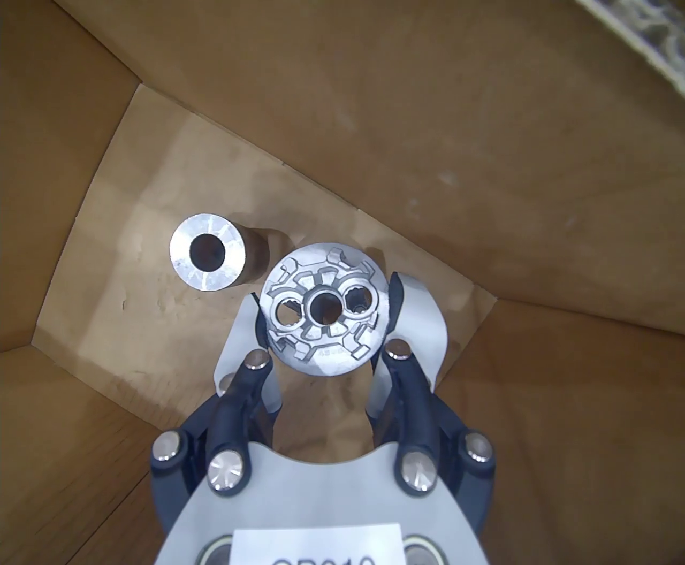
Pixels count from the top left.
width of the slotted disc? Probably around 2.1 inches.
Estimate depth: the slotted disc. Estimated at 4.4 inches.
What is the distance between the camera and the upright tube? The upright tube sits about 5.4 inches away.
